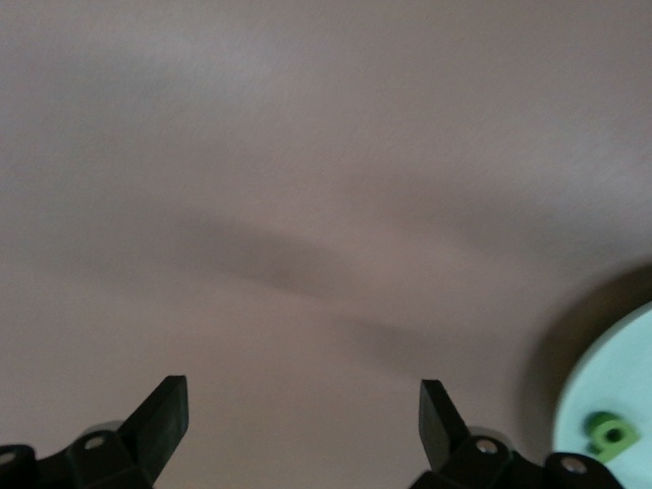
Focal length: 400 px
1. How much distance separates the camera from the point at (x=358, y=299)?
10.2 inches.
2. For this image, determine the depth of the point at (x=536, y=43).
8.3 inches.
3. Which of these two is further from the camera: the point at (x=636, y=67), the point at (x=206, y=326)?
The point at (x=206, y=326).
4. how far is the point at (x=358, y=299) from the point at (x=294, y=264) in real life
1.9 inches.
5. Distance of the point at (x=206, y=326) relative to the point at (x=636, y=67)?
11.8 inches.
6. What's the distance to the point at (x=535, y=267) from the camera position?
9.6 inches.
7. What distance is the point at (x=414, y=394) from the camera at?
10.8 inches.
